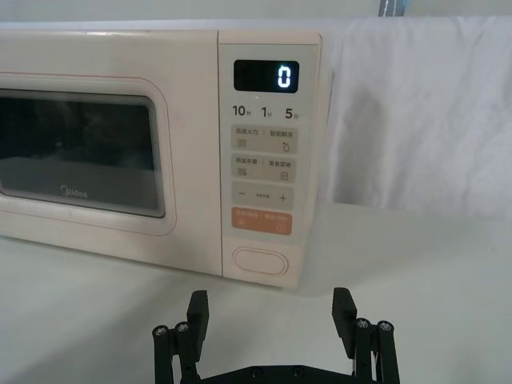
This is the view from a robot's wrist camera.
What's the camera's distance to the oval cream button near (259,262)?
0.319 m
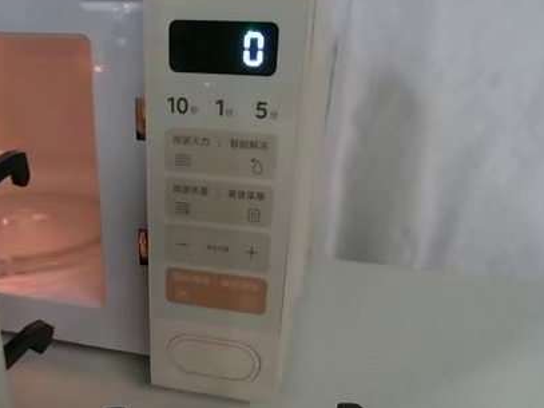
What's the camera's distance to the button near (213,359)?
0.319 m
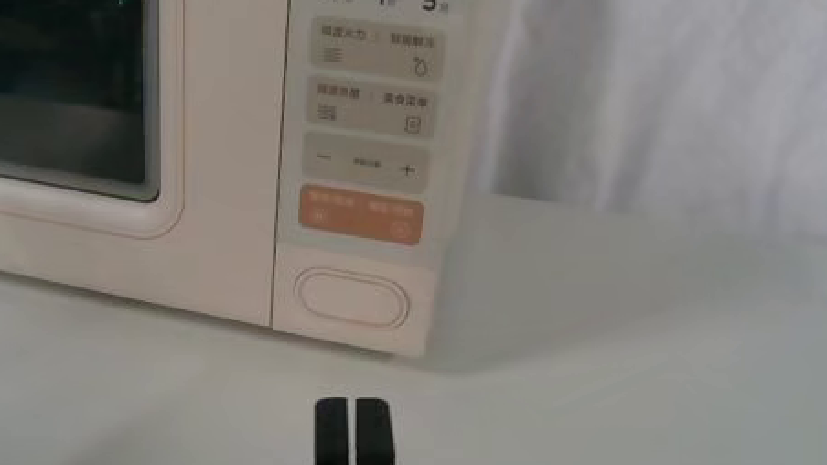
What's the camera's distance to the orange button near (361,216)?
0.340 m
